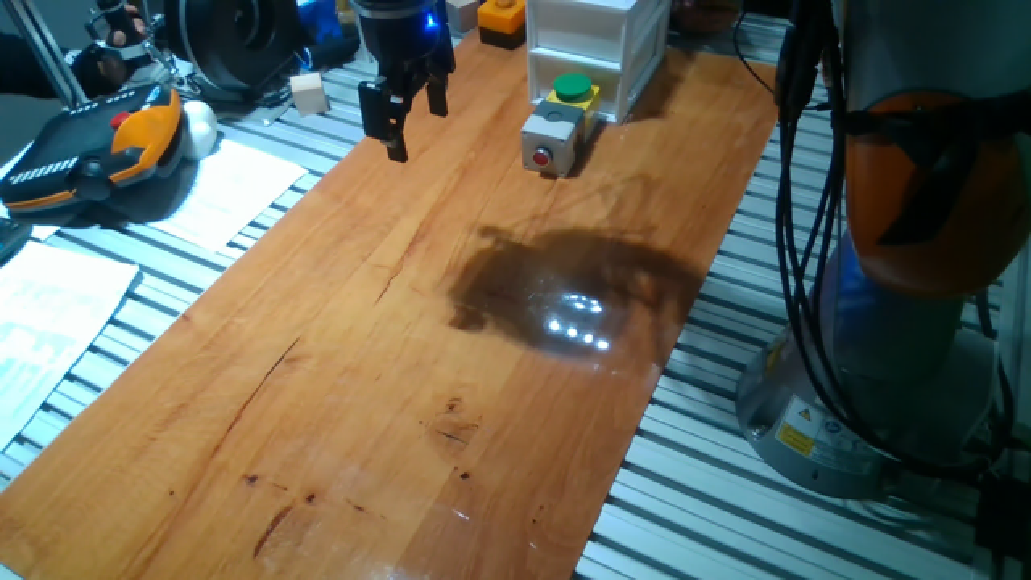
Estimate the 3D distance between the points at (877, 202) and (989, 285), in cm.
9.3
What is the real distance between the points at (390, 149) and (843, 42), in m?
0.455
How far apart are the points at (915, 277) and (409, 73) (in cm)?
50.3
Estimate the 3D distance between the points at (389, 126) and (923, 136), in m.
0.483
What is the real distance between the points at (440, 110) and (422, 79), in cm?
7.3
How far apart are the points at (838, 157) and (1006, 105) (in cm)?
10.6
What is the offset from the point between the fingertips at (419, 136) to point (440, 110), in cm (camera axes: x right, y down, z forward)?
2.2, -3.4, 1.8
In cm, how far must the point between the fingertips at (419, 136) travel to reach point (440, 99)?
4.9
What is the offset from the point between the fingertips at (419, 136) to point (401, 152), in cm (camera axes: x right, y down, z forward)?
-1.3, 2.6, -4.3
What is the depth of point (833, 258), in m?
0.697
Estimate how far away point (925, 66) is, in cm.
46.3
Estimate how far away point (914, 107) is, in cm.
47.3
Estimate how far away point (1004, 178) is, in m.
0.467
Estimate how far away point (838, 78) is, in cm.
52.4
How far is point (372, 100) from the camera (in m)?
0.730
